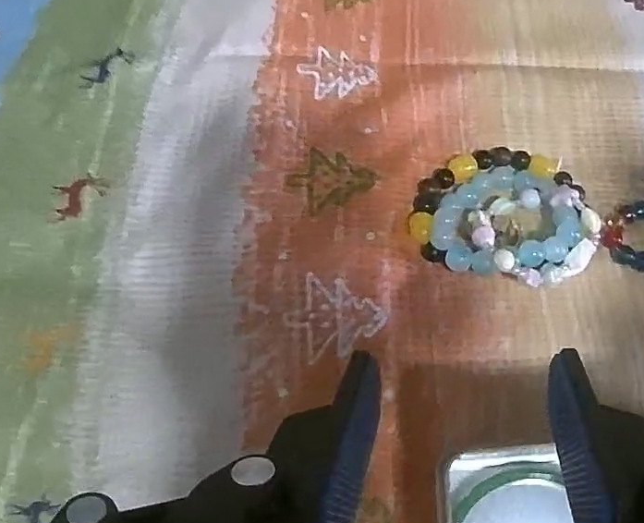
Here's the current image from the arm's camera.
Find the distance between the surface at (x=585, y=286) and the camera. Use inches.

9 inches, roughly.

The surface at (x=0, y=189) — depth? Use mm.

Maybe 291 millimeters.

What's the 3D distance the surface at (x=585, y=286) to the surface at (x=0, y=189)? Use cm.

I get 32 centimeters.

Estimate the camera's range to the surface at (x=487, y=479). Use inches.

Depth: 8 inches.

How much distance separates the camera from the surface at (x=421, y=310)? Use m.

That's 0.24 meters.

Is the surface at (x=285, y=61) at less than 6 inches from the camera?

No.

